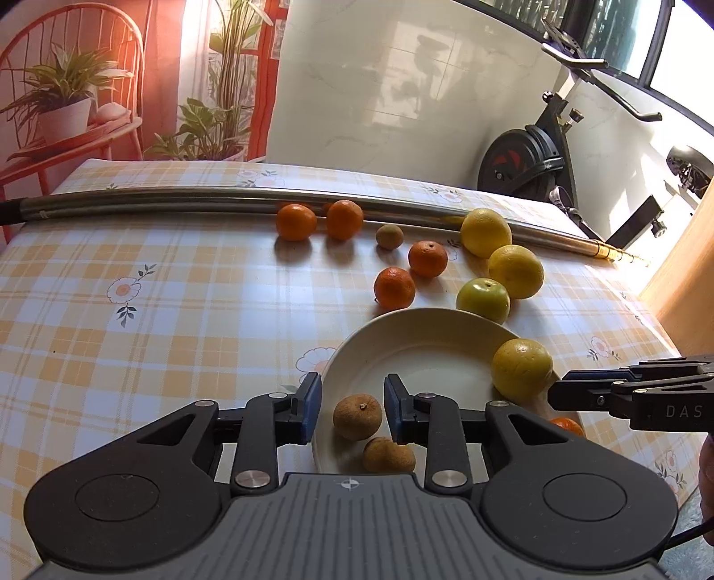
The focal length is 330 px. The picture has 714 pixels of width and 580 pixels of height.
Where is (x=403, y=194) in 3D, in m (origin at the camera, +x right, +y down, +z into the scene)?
(0.073, -0.150, 0.446)

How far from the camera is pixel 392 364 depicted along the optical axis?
230 millimetres

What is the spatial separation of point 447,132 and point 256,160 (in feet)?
2.904

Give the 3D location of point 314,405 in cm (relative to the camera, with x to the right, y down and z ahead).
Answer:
(-1.3, 3.8, 11.7)

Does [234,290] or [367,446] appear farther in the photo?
[234,290]

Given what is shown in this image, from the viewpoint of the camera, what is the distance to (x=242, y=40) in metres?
0.724

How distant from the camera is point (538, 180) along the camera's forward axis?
3.467ft

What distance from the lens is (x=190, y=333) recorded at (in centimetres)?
21.8

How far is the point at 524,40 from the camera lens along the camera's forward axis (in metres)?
1.017

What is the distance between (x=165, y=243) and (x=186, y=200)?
0.182ft

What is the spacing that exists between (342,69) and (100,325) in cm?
132.2

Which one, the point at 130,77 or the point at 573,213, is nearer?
the point at 130,77

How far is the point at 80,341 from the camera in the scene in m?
0.186

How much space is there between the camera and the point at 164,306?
0.751 feet

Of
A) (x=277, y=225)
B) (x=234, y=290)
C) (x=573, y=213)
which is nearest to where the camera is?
(x=234, y=290)

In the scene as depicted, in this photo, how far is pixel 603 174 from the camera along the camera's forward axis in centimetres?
101.1

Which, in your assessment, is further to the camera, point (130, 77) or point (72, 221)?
point (130, 77)

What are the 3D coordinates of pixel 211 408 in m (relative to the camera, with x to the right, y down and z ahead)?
(-0.041, 0.031, 0.089)

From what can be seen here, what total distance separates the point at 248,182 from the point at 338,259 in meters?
0.179

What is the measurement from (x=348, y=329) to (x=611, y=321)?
1.183 ft

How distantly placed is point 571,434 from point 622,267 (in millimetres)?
631

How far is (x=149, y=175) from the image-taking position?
1.198 ft

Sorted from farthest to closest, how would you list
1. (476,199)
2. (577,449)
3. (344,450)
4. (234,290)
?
1. (476,199)
2. (234,290)
3. (344,450)
4. (577,449)
